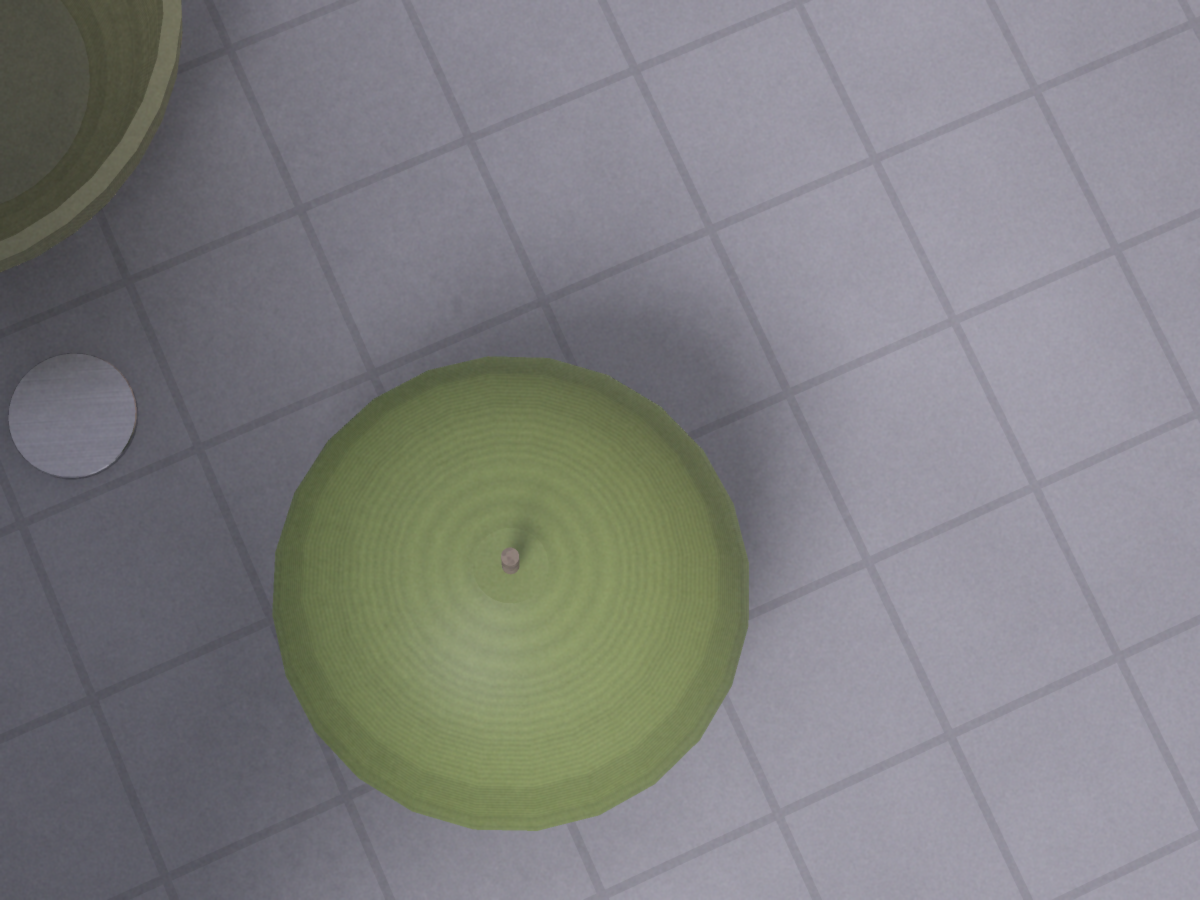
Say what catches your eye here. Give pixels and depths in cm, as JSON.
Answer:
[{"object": "coin", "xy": [73, 416], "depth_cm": 35.6}]

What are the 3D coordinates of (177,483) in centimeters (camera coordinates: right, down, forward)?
(-7.5, 0.6, 35.7)

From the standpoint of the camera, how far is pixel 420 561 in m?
0.288

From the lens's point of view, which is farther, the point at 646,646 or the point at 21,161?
the point at 21,161

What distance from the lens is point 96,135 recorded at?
1.178ft

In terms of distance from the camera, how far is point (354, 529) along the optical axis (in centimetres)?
29.3

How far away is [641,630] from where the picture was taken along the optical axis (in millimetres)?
290

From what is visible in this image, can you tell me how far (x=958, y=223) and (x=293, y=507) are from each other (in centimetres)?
13.7

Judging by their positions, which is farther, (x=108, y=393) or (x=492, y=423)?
(x=108, y=393)

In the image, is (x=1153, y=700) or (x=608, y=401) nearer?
(x=608, y=401)

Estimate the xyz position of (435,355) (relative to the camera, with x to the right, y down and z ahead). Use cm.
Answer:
(-3.0, -1.7, 36.2)

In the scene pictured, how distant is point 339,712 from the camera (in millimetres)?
297

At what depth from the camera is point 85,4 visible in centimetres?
36.5

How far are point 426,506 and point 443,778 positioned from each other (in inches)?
1.59

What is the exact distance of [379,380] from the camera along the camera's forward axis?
1.185 feet

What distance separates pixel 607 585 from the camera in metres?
0.288

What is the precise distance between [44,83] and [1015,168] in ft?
0.584

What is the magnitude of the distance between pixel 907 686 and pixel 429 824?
0.087 meters
